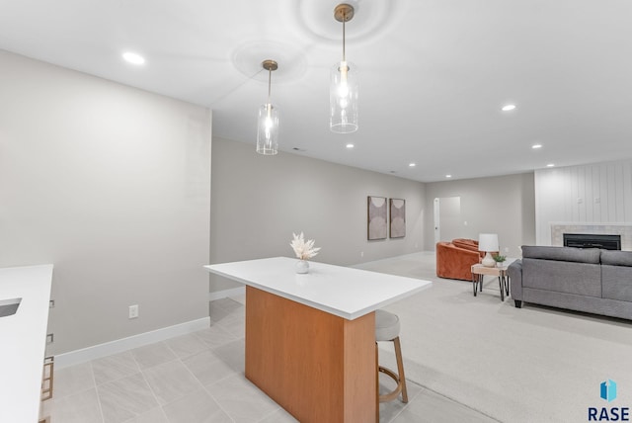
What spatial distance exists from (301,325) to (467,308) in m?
3.18

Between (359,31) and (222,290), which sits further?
(222,290)

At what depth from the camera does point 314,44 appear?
2068 millimetres

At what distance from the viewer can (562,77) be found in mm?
2500

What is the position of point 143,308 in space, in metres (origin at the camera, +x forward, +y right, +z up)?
(2.76, -1.77, -1.00)

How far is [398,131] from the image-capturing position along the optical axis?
414 centimetres

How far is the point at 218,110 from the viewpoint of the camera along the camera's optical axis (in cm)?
334

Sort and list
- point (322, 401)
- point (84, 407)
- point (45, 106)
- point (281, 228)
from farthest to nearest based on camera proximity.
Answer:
1. point (281, 228)
2. point (45, 106)
3. point (84, 407)
4. point (322, 401)

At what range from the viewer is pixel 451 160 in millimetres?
6023

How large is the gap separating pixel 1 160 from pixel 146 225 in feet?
3.69

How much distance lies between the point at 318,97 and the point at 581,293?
4126 millimetres

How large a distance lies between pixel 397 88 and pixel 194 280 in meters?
3.06

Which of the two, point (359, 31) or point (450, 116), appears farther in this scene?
point (450, 116)

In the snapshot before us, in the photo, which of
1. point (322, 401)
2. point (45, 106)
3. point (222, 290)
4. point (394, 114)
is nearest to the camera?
point (322, 401)

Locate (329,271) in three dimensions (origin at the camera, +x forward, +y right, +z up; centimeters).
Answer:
(224, 11, -50)

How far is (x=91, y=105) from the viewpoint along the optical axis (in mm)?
2504

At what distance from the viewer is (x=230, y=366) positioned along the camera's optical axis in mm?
2408

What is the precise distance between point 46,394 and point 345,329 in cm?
212

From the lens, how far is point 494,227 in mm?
8102

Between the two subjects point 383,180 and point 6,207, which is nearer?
point 6,207

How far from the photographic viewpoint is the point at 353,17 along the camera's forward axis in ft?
5.74

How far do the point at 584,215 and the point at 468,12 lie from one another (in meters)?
7.41

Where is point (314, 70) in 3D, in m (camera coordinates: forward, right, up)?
(2.44, -0.01, 1.27)
